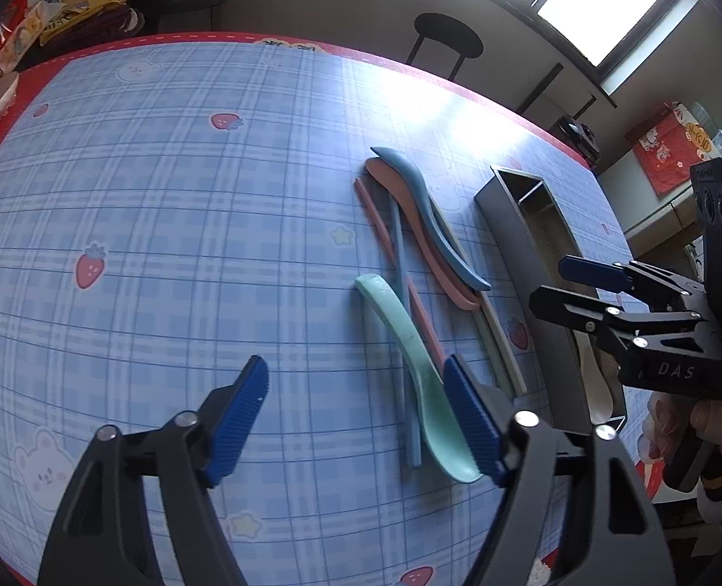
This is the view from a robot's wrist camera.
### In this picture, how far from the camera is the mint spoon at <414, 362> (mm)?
I'd say 165 mm.

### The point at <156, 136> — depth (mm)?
The point at <156, 136> sits about 176 mm away.

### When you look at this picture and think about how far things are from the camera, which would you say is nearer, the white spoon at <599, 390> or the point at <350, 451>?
It's the point at <350, 451>.

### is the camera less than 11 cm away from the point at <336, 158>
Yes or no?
No

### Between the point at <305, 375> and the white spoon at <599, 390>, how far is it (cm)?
About 29.1 cm apart.

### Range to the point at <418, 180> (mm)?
The point at <418, 180> sits about 214 mm away.

